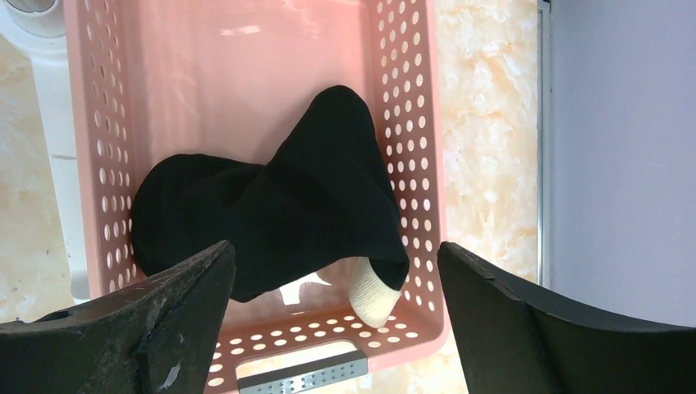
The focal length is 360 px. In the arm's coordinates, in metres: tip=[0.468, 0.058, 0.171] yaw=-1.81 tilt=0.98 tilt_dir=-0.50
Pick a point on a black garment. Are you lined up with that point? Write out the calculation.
Black garment: at (303, 211)
Spot straight below the gripper: (301, 240)
Offset right in the picture ~ 0.001 m
Offset up in the picture ~ 0.017 m
Picture right, in the arm's axes = (cos(yaw), sin(yaw)) = (cos(-1.81), sin(-1.81)) = (-0.237, -0.972)
Picture up, in the arm's axes = (-sin(yaw), cos(yaw)) = (0.972, -0.237)
Move = offset right * picture right + offset up * picture up = 0.001 * (-0.237, -0.972) + 0.017 * (0.972, -0.237) = (0.016, -0.005) m
Goal = tip + move = (0.468, 0.058) + (0.016, -0.005) = (0.484, 0.053) m
Length of the move = sqrt(0.016**2 + (-0.005)**2) = 0.017 m
Lined up (within 0.02 m)? 0.017 < 0.02, so yes
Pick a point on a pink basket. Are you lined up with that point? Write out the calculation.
Pink basket: at (199, 74)
Spot straight below the gripper: (301, 240)
Offset right in the picture ~ -0.062 m
Offset up in the picture ~ 0.120 m
Picture right, in the arm's axes = (cos(yaw), sin(yaw)) = (cos(-1.81), sin(-1.81)) = (-0.237, -0.972)
Picture up, in the arm's axes = (-sin(yaw), cos(yaw)) = (0.972, -0.237)
Move = offset right * picture right + offset up * picture up = -0.062 * (-0.237, -0.972) + 0.120 * (0.972, -0.237) = (0.131, 0.032) m
Goal = tip + move = (0.468, 0.058) + (0.131, 0.032) = (0.599, 0.090) m
Length of the move = sqrt(0.131**2 + 0.032**2) = 0.135 m
Lined up (within 0.02 m)? 0.135 >= 0.02, so no
